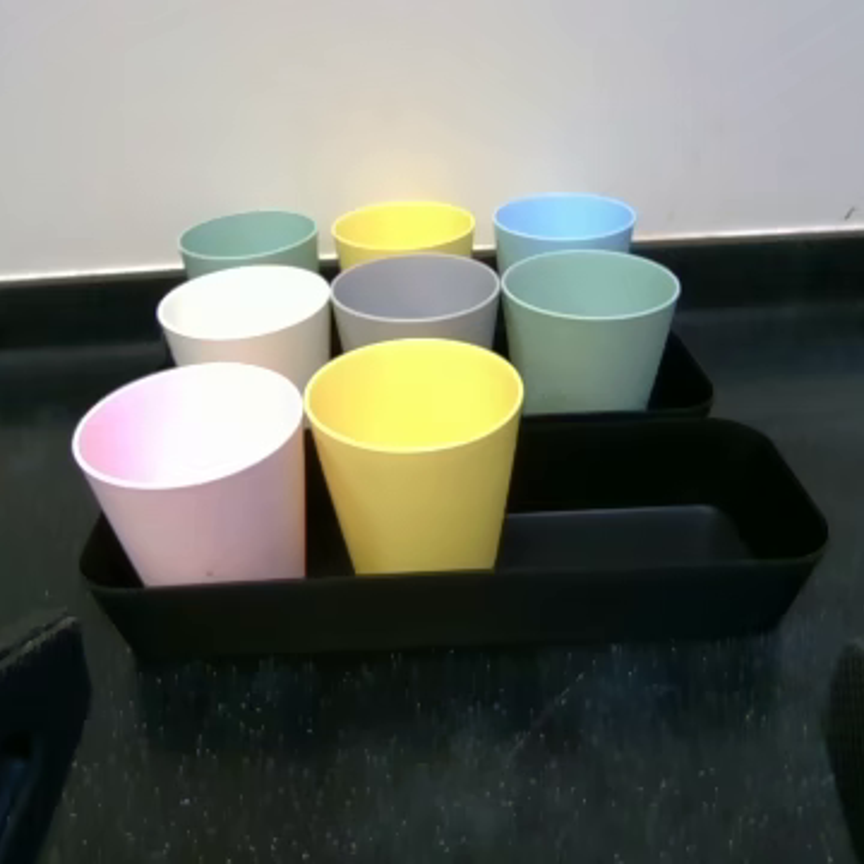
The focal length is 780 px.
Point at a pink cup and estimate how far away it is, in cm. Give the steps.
Location: (188, 442)
Edge pixels: (183, 367), (196, 583)
Size in the image = √((196 − 183)² + (583 − 367)²) = 216 px
Real size ≈ 7.9 cm
Distance from the camera = focal length × real size / size in the image = 780 × 7.9 / 216 = 28.5 cm
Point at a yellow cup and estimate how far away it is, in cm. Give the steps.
Location: (414, 399)
Edge pixels: (410, 339), (423, 569)
Size in the image = √((423 − 410)² + (569 − 339)²) = 230 px
Real size ≈ 8.7 cm
Distance from the camera = focal length × real size / size in the image = 780 × 8.7 / 230 = 29.5 cm
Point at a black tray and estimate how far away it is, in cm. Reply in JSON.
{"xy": [663, 538], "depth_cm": 33.2}
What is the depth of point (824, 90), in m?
0.47
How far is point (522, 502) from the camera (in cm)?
34.6
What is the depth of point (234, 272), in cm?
37.0
